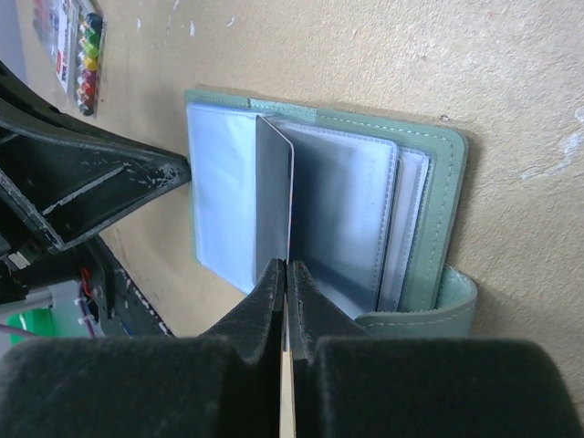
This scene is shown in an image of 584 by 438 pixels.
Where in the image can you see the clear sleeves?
[347, 205]

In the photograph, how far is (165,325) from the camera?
13.05 inches

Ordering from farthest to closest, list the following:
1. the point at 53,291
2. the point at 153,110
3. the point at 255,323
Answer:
the point at 53,291 > the point at 153,110 > the point at 255,323

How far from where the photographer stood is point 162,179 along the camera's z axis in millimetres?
225

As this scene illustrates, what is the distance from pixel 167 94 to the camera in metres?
0.245

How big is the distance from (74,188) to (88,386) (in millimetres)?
212

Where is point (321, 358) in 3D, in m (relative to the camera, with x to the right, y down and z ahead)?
(0.002, 0.012, 0.033)

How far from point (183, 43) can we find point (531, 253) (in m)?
0.199

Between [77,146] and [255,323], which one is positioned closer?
[255,323]

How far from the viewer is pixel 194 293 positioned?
0.901ft

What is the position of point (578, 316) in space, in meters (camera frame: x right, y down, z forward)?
(0.073, 0.025, 0.100)

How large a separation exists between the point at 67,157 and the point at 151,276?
152mm

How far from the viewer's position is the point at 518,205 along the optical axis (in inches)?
4.16

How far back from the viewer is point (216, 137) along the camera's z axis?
0.625 feet

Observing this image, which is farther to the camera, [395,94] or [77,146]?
[77,146]

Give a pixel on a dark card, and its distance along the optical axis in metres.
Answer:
[272,195], 0.170 metres

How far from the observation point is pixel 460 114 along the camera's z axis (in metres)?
0.113

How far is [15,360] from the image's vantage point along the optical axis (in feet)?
0.107

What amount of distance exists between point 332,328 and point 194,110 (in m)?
0.153
